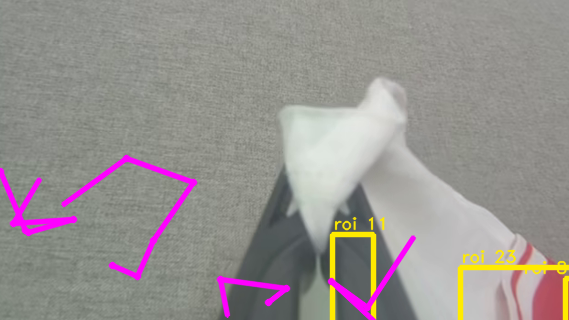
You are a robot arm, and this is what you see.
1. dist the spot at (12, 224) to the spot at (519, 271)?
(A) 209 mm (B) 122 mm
(A)
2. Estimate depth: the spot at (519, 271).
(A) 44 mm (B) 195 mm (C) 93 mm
(B)
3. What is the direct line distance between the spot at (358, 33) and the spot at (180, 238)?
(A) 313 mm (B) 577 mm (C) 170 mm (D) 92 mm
(C)
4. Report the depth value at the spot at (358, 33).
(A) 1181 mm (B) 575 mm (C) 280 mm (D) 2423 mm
(C)
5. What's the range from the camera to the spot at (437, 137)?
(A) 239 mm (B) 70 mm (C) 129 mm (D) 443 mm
(A)
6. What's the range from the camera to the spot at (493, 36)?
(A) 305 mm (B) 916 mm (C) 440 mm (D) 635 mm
(A)
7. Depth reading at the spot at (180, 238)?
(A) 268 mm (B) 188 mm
(B)
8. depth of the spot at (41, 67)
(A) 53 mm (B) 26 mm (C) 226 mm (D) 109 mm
(C)
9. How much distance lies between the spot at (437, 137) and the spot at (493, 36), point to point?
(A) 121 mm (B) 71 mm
(A)
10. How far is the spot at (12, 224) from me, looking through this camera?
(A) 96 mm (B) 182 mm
(B)
